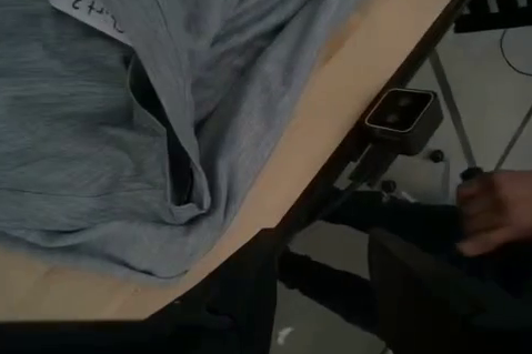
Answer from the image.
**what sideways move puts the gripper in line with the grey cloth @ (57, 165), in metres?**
left: 0.132 metres

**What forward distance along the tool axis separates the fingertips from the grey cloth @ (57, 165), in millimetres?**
78 millimetres

